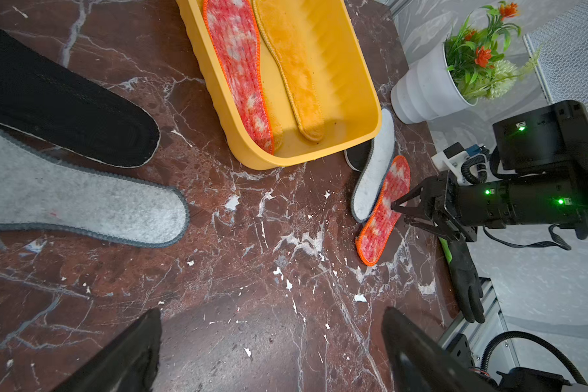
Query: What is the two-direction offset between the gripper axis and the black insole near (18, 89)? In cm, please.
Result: It's 21.5 cm to the left and 7.9 cm up in the gripper's frame.
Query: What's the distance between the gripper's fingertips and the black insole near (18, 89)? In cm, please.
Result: Estimated at 27.0 cm.
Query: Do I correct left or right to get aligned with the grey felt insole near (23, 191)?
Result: I'm going with left.
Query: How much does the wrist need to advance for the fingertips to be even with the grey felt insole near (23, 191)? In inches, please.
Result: 3.8 in from the fingertips.
